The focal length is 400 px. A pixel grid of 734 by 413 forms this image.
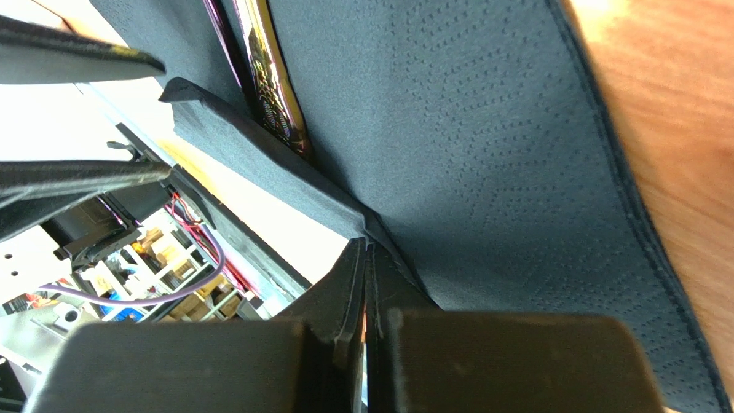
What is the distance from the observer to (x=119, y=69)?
13.6cm

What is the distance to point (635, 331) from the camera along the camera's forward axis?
0.255ft

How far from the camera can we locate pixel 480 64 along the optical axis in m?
0.06

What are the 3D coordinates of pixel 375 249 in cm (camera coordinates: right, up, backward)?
(0.3, -1.4, -13.0)

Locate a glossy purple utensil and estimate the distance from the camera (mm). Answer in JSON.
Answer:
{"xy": [270, 82], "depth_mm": 113}

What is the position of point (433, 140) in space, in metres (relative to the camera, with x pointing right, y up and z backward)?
(0.014, 0.014, -0.082)

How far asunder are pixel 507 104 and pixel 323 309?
0.173ft

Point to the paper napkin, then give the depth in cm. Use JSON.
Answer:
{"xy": [495, 146], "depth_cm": 7.1}

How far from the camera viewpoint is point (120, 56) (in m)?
0.13

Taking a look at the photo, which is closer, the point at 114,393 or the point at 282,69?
the point at 114,393

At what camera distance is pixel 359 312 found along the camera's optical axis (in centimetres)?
8.3

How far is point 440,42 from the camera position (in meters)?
0.06

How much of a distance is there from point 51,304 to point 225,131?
1.04 m

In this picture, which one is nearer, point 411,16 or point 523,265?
point 411,16

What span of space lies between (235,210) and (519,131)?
0.33m

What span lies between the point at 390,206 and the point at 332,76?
0.04m

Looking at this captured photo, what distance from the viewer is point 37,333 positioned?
84.3cm

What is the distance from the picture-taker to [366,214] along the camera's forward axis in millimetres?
128

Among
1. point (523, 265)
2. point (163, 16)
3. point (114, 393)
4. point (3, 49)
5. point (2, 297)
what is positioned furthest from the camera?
point (2, 297)
